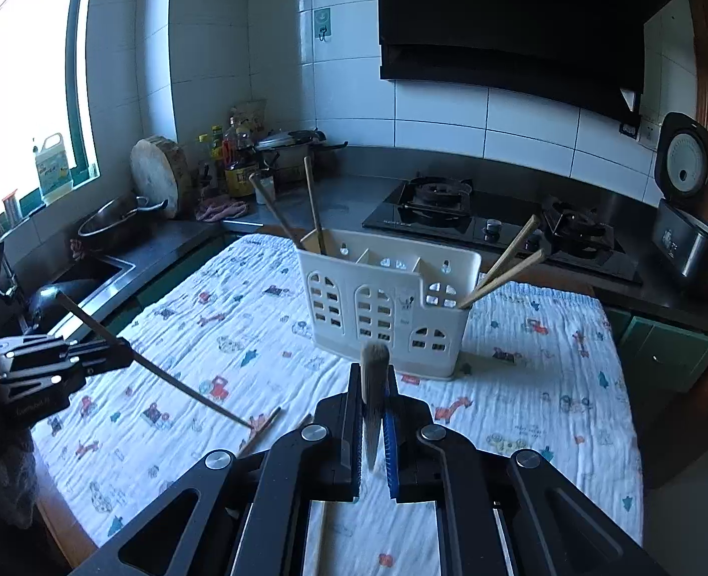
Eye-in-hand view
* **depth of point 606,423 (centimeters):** 25.6
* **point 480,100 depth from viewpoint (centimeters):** 84.5
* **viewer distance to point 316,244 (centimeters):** 37.1
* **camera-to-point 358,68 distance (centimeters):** 93.5
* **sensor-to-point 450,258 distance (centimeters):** 32.4
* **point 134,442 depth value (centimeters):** 26.8
